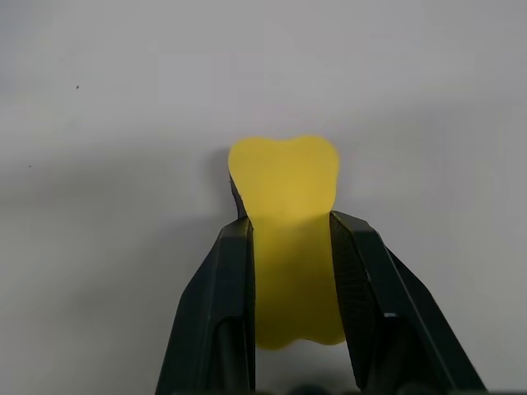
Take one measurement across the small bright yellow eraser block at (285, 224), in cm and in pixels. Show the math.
True size ≈ 6.2 cm
Endpoints: (283, 139), (289, 343)
Size in the image = √((289 − 283)² + (343 − 139)²) = 204 px
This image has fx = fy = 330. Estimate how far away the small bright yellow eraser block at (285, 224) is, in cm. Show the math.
Depth = focal length × true size ÷ size in the image = 330 × 6.2 ÷ 204 = 10.0 cm
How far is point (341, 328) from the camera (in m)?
0.09
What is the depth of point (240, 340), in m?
0.06
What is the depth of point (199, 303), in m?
0.06
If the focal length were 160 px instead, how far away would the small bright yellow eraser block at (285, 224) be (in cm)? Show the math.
Depth = focal length × true size ÷ size in the image = 160 × 6.2 ÷ 204 = 4.9 cm
